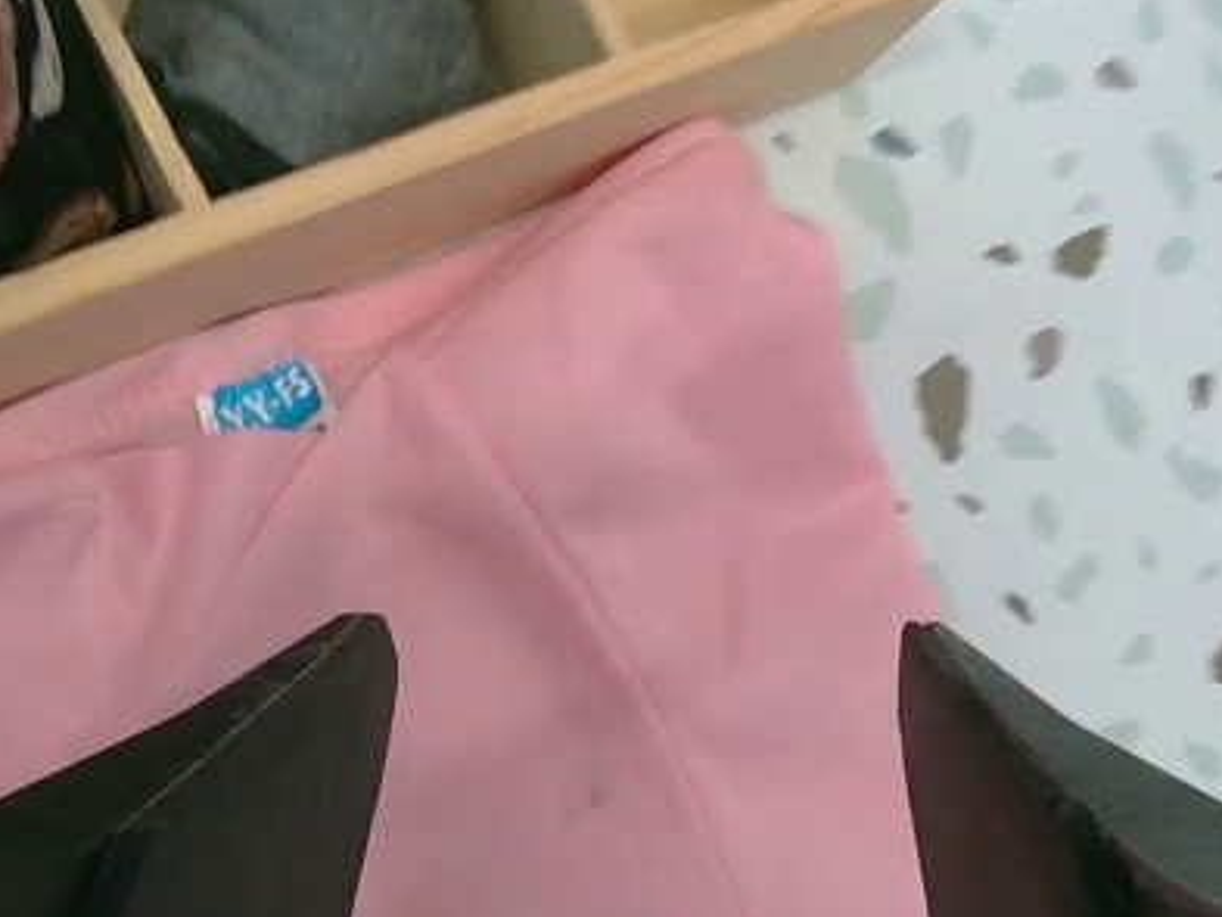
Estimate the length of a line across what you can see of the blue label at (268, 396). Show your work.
Physical size ≈ 2.2 cm
Endpoints: (203, 396), (328, 396)
Size in pixels = 328 - 203 = 125 px
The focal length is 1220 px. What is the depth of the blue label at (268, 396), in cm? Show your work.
Depth = focal length × physical size / size in pixels = 1220 × 2.2 / 125 = 21.5 cm
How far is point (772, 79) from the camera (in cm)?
24.4
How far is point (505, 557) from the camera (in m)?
0.237
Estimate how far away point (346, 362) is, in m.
0.232
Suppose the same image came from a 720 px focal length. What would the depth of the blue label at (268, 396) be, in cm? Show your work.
Depth = focal length × physical size / size in pixels = 720 × 2.2 / 125 = 12.7 cm
